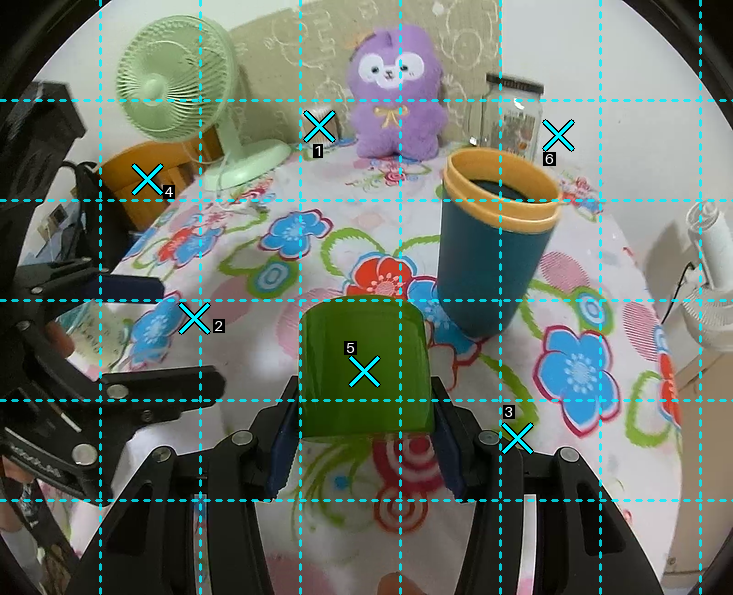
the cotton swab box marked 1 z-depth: 39.7 cm
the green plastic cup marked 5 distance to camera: 8.3 cm
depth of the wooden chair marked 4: 56.4 cm
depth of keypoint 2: 22.7 cm
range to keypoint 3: 13.9 cm
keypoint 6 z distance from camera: 32.2 cm
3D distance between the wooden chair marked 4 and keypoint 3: 95.5 cm
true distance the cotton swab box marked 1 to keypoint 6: 41.4 cm
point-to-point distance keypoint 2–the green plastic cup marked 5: 21.4 cm
